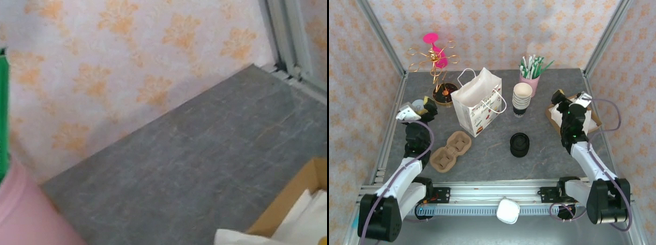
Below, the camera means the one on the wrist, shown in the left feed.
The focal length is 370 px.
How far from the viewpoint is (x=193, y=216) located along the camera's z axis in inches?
15.39

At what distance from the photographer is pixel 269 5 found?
1.711ft

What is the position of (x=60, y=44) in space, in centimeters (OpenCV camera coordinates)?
(-13.5, -10.3, 46.8)

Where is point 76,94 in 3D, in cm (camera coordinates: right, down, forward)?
(-12.3, -3.9, 50.8)

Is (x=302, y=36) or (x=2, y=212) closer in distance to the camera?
(x=2, y=212)

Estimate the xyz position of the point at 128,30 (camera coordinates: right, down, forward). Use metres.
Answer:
(-0.047, -0.125, 0.491)

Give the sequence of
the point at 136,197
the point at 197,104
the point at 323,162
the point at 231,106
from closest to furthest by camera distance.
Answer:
the point at 323,162 < the point at 136,197 < the point at 231,106 < the point at 197,104

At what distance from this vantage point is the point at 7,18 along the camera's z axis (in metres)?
0.432

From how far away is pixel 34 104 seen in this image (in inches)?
19.41

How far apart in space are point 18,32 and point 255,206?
0.344m

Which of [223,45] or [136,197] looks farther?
[223,45]

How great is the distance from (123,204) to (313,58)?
34.4 cm

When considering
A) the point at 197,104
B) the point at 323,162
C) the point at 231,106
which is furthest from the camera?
the point at 197,104

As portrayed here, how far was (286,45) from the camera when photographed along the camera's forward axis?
0.551 meters

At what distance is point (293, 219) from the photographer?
1.047ft

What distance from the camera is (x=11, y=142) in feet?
1.664

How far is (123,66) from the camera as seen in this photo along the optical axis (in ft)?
1.680

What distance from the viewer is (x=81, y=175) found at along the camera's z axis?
0.515 m

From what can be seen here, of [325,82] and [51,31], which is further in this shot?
[325,82]

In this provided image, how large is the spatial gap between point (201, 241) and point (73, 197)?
0.646ft

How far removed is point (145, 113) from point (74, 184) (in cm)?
15.0

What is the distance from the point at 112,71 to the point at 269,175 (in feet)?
0.817
